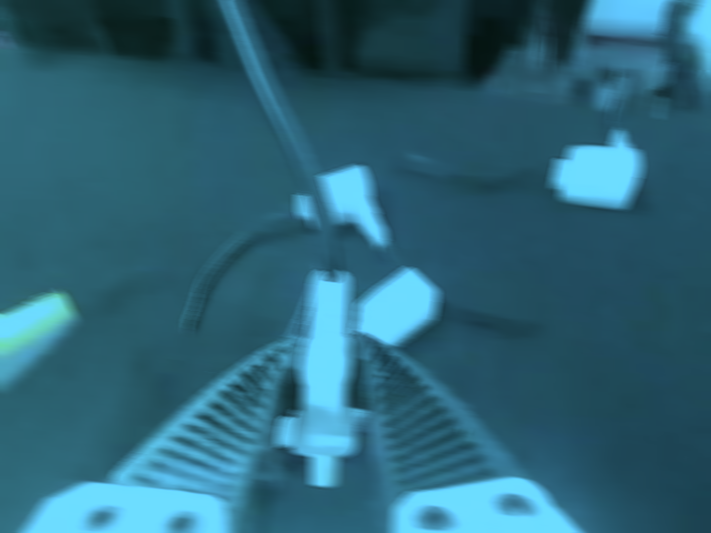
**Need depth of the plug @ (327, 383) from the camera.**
roughly 11.5 centimeters

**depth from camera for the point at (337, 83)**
roughly 47.4 centimeters

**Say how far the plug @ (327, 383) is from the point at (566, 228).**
roughly 29.9 centimeters

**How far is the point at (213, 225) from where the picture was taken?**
roughly 39.4 centimeters

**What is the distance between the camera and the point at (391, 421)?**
roughly 9.6 centimeters

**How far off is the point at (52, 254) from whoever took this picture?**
roughly 39.4 centimeters

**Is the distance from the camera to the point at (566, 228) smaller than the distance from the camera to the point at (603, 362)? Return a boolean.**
false

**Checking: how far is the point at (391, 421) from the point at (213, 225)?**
roughly 32.4 centimeters

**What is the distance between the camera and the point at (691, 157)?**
roughly 38.5 centimeters

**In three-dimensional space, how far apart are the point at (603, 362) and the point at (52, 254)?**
roughly 39.9 centimeters

